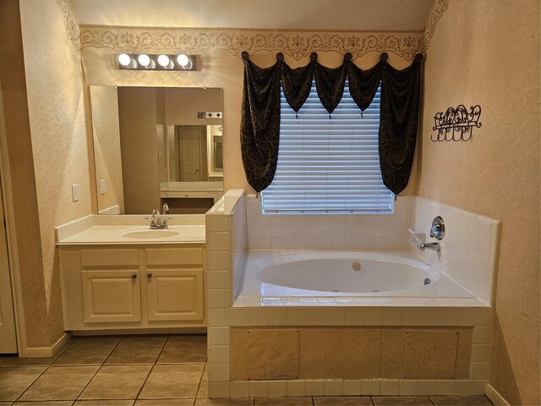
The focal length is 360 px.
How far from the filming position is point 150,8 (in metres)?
2.70

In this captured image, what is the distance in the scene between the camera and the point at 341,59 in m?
2.93

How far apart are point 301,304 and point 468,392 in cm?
109

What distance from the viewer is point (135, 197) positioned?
3084 mm

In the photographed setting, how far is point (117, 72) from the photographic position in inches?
115

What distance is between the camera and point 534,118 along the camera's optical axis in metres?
1.68

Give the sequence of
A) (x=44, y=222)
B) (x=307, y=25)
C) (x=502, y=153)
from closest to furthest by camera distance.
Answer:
(x=502, y=153) → (x=44, y=222) → (x=307, y=25)

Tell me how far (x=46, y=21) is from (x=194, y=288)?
2.09m

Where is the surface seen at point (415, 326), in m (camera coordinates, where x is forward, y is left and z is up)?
(2.02, -0.81, -0.69)

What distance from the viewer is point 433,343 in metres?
2.03

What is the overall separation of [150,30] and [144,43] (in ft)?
0.37

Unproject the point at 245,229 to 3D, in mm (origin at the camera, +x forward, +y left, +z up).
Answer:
(3062, 213, -227)

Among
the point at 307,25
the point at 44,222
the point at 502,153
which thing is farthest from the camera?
the point at 307,25

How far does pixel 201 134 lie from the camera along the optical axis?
3.00 m

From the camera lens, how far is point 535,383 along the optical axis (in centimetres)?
170

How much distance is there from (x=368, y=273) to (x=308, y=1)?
216cm

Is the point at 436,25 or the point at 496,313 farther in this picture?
the point at 436,25

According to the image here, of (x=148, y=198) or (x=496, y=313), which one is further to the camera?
(x=148, y=198)

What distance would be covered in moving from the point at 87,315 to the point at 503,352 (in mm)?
2699

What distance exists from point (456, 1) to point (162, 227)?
2.74 meters

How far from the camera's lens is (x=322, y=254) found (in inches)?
120

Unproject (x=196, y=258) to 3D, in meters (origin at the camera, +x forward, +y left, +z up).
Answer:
(2.64, 0.54, -0.41)

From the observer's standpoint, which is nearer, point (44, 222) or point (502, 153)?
point (502, 153)
